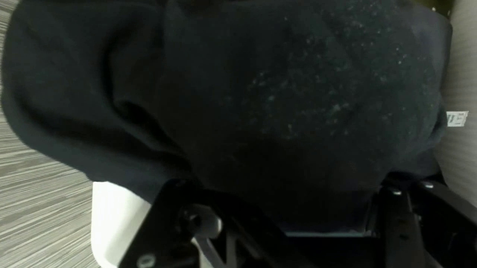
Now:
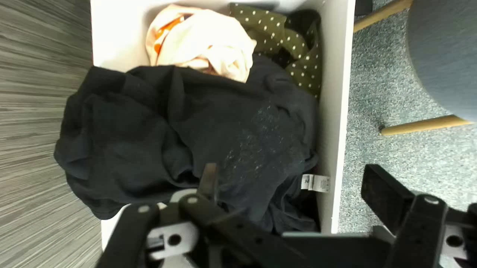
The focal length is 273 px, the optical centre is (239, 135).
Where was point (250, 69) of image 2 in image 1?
out of view
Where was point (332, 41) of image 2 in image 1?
out of view
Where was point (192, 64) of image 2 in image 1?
out of view
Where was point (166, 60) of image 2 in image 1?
out of view
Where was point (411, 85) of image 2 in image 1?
out of view
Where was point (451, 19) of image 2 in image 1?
out of view
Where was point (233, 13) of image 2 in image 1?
out of view
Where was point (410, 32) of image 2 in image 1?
out of view
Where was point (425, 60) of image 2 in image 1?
out of view
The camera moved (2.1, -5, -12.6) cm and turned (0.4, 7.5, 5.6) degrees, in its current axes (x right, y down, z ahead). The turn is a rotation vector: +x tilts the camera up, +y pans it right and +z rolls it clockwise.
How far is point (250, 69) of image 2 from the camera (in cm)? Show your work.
In image 1: out of view, so can't triangulate
Depth ~ 38.9 cm
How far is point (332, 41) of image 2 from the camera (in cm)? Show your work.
In image 1: out of view, so can't triangulate
Depth ~ 34.0 cm
